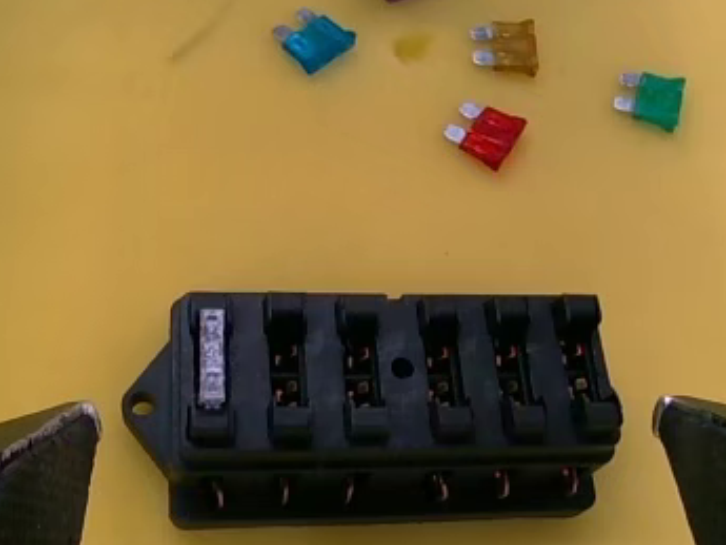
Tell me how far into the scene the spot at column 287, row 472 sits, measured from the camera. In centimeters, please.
Its depth is about 15.8 cm.
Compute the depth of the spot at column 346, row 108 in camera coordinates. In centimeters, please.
About 23.6 cm from the camera.
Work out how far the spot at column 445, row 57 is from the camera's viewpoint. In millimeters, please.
255 mm, roughly.
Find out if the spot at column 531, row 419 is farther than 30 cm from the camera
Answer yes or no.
No
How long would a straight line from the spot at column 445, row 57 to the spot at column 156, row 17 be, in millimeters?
approx 84 mm
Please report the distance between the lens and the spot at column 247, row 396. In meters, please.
Its depth is about 0.159 m.
